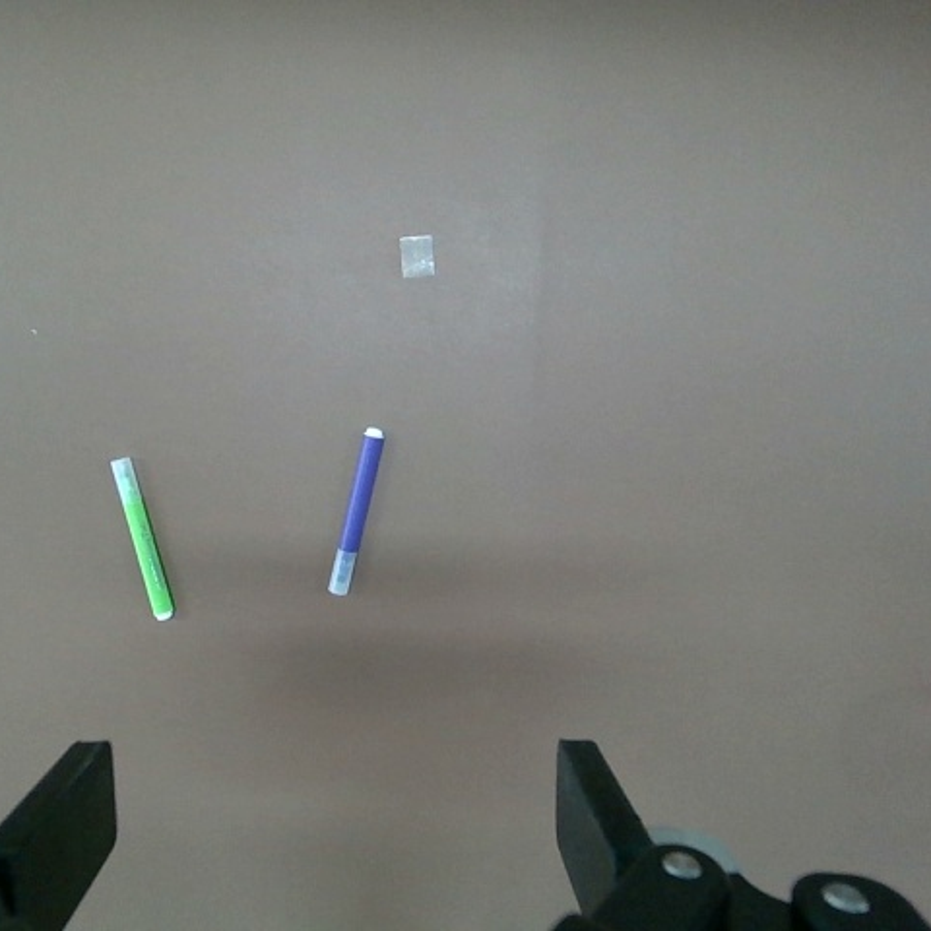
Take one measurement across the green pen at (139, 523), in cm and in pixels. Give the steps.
Real size ~ 13.3 cm
Edges: (121, 458), (166, 618)
Size in pixels = sqrt((166 - 121)**2 + (618 - 458)**2) = 166 px
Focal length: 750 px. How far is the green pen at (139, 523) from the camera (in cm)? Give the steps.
Distance from the camera = focal length * real size / size in pixels = 750 * 13.3 / 166 = 60.1 cm
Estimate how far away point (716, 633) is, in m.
0.581
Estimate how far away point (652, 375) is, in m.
0.561
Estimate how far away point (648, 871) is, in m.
0.104
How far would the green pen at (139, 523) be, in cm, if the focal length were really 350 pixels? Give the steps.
Distance from the camera = focal length * real size / size in pixels = 350 * 13.3 / 166 = 28.0 cm
